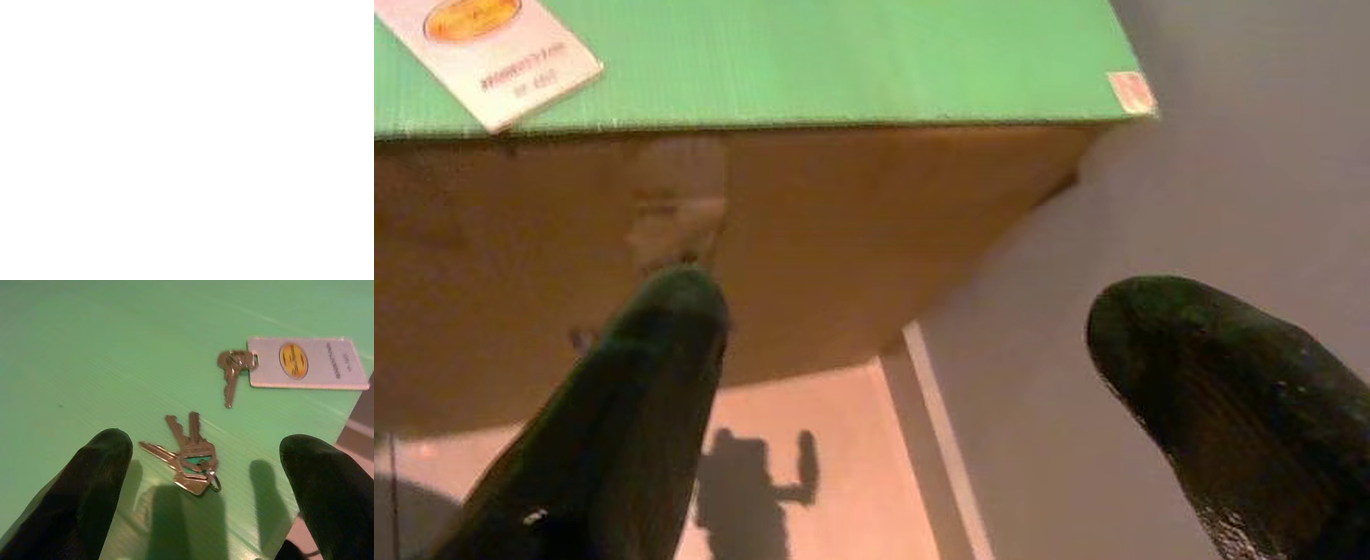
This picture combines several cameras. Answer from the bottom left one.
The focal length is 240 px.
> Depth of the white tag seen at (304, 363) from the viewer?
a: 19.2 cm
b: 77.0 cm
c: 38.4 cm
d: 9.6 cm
a
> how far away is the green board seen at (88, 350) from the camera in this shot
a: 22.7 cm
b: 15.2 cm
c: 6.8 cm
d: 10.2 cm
a
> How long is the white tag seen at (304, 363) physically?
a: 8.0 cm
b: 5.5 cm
a
